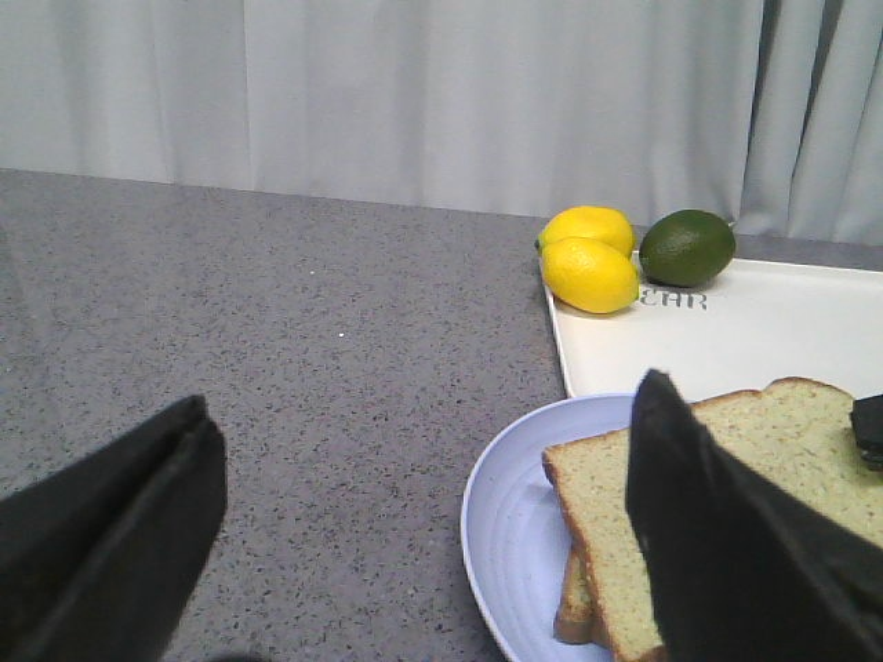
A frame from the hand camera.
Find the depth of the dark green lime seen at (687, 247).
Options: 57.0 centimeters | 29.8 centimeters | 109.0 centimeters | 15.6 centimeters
57.0 centimeters
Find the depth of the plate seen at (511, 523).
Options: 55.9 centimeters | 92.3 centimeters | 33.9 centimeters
33.9 centimeters
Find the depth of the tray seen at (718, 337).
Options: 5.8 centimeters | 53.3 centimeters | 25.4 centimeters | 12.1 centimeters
53.3 centimeters
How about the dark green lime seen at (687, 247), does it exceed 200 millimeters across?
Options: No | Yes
No
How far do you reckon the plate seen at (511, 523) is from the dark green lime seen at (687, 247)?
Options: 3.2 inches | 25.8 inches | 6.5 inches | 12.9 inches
12.9 inches
